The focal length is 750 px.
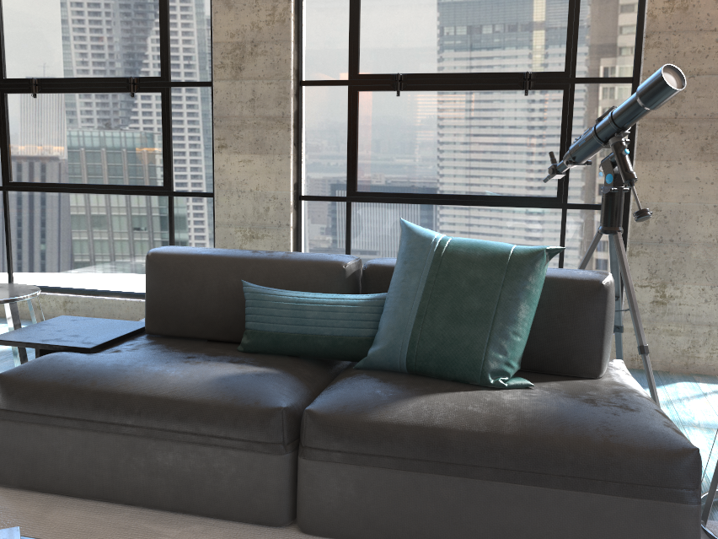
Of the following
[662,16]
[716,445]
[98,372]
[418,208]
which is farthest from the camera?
[418,208]

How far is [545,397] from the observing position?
204 centimetres

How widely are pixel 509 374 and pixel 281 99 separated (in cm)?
247

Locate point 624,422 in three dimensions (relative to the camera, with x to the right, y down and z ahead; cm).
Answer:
(68, 39, 191)

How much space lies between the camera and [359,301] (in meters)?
2.40

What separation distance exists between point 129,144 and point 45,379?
2.47m

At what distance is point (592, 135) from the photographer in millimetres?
3187

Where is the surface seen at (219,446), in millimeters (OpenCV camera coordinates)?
(-392, 497, 2086)

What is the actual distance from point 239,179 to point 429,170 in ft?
3.50

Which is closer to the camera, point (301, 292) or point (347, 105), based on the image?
point (301, 292)

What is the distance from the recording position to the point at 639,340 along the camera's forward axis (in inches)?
119

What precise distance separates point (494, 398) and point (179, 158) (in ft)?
9.58

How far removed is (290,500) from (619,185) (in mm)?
1940

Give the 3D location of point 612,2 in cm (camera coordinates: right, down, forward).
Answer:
(123, -130, 368)

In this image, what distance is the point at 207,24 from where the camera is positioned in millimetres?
4218

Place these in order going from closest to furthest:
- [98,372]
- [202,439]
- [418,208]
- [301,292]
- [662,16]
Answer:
[202,439] → [98,372] → [301,292] → [662,16] → [418,208]

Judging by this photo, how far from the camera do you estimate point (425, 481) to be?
193cm

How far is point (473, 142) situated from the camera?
394cm

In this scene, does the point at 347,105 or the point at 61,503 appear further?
the point at 347,105

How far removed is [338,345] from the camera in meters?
2.38

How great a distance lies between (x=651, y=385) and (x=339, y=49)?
2335 millimetres

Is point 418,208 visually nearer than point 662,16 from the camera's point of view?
No

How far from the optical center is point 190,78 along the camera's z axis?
4288mm
